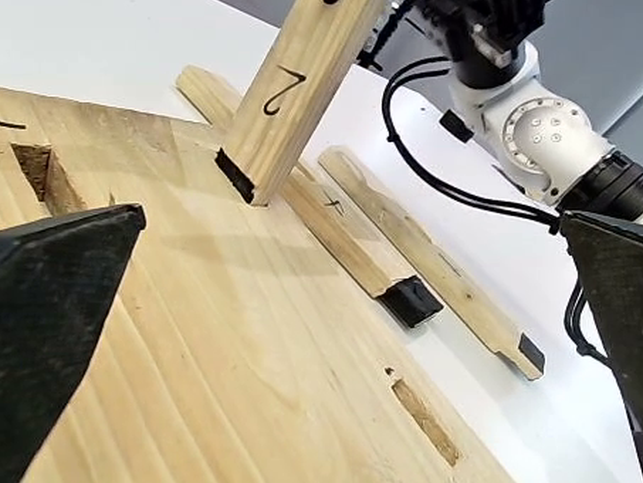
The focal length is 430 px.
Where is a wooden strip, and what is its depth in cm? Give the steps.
Position in the image: (491, 324)
Edge pixels: (326, 152), (539, 375)
Size in pixels = sqrt((539 - 326)**2 + (375 - 152)**2) = 308 px
Actual size ~ 24.1 cm
Distance from the camera = focal length * actual size / size in pixels = 430 * 24.1 / 308 = 33.6 cm
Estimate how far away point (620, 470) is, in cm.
30.7
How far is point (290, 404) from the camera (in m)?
0.145
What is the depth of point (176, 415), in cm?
12.0
